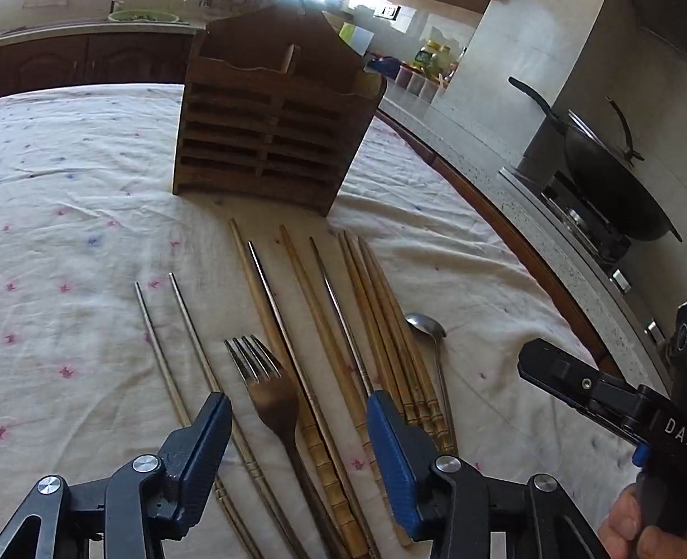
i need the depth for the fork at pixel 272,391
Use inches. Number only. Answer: 6.0
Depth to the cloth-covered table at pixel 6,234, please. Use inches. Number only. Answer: 6.0
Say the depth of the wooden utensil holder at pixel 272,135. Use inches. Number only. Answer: 9.7
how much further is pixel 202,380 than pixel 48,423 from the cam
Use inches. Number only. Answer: 2.2
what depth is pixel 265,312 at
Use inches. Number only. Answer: 8.0
